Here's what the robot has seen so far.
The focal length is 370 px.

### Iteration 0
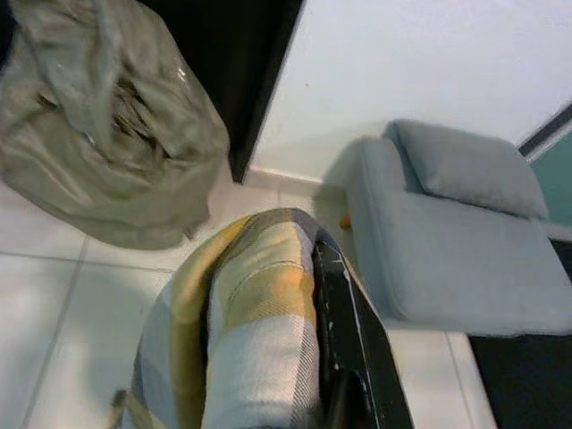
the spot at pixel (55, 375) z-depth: 80.4 cm
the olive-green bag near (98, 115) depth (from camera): 69.7 cm
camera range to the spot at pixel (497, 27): 82.4 cm

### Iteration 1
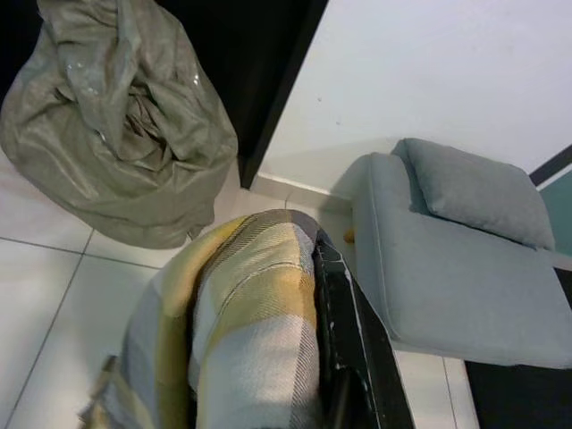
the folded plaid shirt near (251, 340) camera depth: 6.6 cm
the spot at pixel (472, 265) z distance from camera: 89.0 cm
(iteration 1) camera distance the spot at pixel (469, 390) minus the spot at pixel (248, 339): 105.9 cm
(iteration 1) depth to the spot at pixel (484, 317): 83.5 cm

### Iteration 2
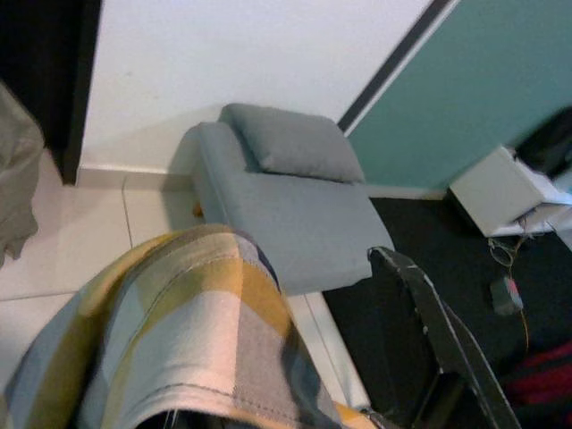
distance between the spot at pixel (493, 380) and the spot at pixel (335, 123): 117.6 cm
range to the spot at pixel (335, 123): 119.8 cm

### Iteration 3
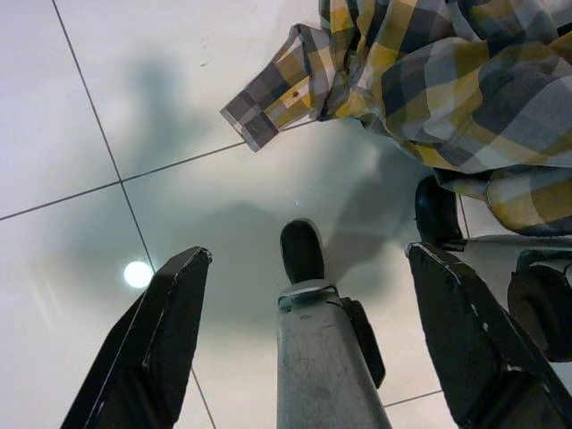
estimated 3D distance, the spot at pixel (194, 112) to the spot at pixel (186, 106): 1.6 cm
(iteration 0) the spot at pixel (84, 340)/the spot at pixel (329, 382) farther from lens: the spot at pixel (84, 340)
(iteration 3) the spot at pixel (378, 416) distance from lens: 17.7 cm
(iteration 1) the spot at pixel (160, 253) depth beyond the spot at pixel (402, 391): 96.2 cm
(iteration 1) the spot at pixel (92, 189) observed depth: 85.8 cm
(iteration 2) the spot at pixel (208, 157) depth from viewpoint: 96.9 cm
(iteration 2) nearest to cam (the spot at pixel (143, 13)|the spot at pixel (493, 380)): the spot at pixel (493, 380)
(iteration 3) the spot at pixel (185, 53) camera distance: 59.7 cm
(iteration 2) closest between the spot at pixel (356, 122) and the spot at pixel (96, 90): the spot at pixel (96, 90)
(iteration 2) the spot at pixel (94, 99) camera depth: 89.6 cm
